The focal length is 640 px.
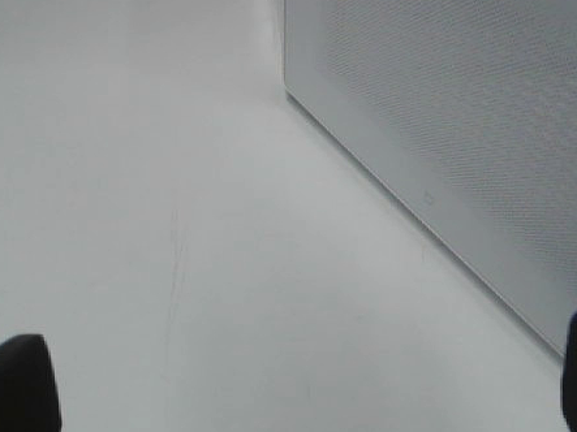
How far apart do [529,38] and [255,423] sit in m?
0.25

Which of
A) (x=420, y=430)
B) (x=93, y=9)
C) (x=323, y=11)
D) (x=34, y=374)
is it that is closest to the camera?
(x=34, y=374)

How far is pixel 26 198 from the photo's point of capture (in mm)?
471

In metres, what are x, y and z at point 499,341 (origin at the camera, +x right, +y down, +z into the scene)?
(0.130, 0.077, 0.393)

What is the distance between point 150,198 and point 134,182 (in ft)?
0.07

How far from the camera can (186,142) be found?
0.51 metres

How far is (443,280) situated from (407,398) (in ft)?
0.29

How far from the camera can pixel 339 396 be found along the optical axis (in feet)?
1.22

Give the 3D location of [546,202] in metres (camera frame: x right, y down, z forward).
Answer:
(0.134, -0.007, 0.330)

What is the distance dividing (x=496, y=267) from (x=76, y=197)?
29.6 cm

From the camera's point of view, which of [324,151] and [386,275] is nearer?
[386,275]

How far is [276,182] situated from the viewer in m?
0.48

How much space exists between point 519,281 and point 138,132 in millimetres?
309

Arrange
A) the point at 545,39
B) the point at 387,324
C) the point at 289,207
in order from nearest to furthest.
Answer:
the point at 545,39 → the point at 387,324 → the point at 289,207

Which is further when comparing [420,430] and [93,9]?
[93,9]

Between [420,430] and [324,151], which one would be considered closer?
[420,430]

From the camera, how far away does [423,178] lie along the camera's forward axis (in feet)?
1.38

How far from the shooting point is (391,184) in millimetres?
460

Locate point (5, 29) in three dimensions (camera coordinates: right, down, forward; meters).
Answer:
(-0.258, -0.171, 0.604)

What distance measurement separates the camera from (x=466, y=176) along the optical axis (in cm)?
37.8

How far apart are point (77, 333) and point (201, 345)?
76 millimetres

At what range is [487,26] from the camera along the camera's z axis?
1.030 feet

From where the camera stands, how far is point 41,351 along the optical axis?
118 millimetres
